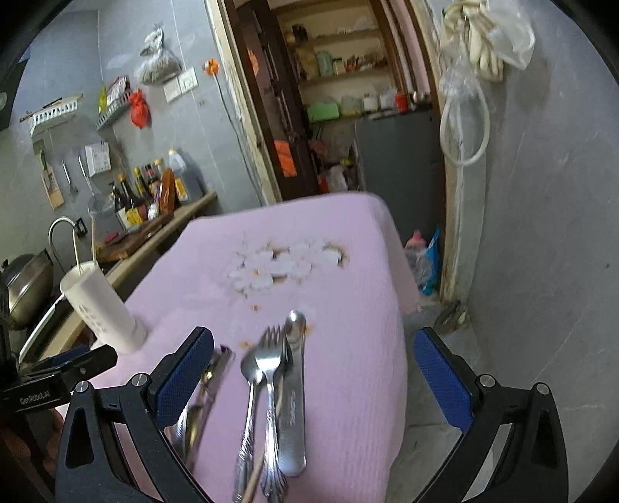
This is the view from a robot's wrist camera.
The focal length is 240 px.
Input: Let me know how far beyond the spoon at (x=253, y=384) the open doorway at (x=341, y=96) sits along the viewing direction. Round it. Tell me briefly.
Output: Roughly 1.49 metres farther from the camera.
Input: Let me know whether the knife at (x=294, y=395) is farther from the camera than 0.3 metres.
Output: No
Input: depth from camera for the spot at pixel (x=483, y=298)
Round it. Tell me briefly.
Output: Approximately 0.78 metres.
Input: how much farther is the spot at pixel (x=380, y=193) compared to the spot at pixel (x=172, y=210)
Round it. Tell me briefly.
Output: Around 0.31 metres, I think.
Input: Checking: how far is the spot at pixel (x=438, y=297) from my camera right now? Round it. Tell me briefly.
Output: Somewhere near 1.11 metres.
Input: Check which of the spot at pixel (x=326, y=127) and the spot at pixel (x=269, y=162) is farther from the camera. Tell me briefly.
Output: My answer is the spot at pixel (x=326, y=127).
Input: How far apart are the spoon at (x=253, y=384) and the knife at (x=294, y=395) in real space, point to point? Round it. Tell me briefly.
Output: Straight line: 0.04 metres.
